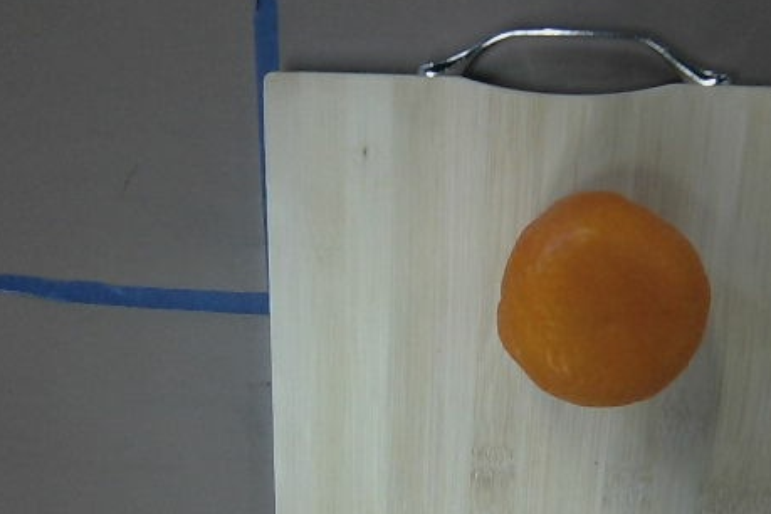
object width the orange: 0.07 m
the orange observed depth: 0.24 m
